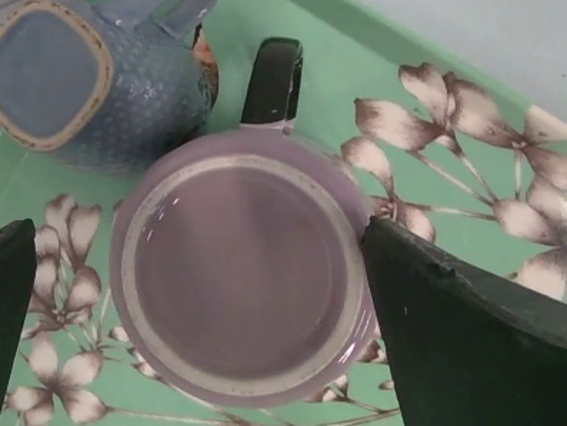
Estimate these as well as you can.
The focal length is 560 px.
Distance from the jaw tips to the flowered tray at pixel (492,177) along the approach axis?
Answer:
Approx. 6 centimetres
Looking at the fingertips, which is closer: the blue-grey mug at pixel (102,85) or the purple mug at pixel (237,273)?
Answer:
The purple mug
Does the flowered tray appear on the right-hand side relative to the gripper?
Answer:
Yep
